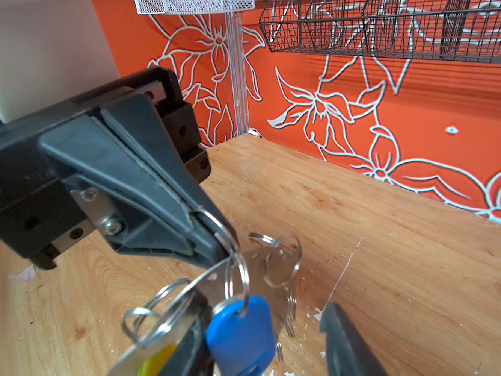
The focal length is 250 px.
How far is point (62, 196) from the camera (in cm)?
11.4
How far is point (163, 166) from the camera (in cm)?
9.7
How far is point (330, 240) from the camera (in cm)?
44.9
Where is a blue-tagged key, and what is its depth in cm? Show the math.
Location: (240, 338)
Endpoints: (212, 356), (272, 329)
Size in pixels = √((272 - 212)² + (356 - 329)²) = 66 px
Physical size ≈ 2.1 cm
Distance from the camera = focal length · physical size / size in pixels = 250 · 2.1 / 66 = 8.0 cm
